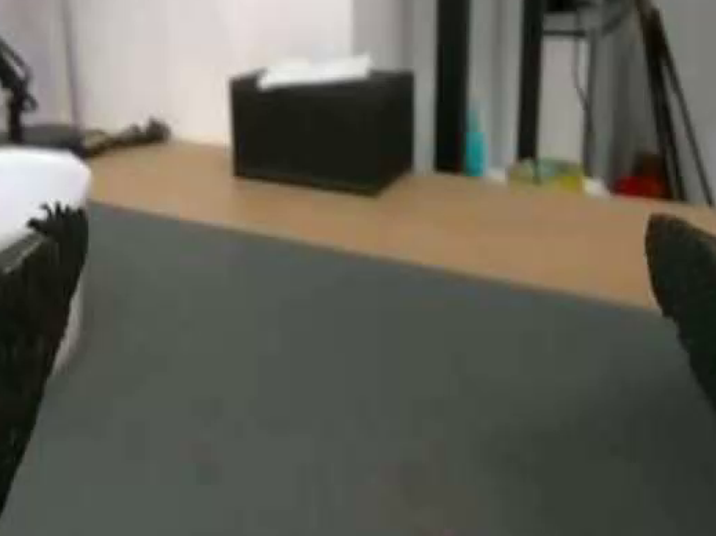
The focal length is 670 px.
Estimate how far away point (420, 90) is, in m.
1.090
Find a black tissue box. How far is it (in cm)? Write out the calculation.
Position in the image: (337, 137)
Endpoints: (232, 132), (413, 132)
Apparent size = 413 − 232 = 181 px
Real size ≈ 22.4 cm
Distance from the camera = focal length × real size ÷ apparent size = 670 × 22.4 ÷ 181 = 82.9 cm
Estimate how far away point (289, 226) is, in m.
0.702
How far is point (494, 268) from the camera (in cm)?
59.5
